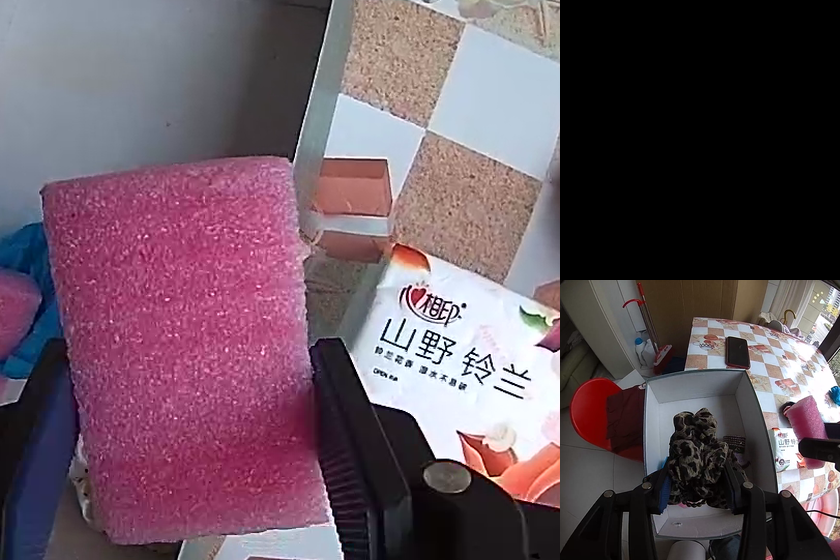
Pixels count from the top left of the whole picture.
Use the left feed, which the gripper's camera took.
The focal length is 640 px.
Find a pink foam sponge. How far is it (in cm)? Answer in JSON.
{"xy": [184, 342], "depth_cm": 10.7}
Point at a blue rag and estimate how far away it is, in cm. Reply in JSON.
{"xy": [24, 260], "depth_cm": 31.4}
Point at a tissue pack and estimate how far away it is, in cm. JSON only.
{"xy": [500, 394], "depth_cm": 21.5}
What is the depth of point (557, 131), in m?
0.286
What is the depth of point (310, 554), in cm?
27.5
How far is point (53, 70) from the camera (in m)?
0.355
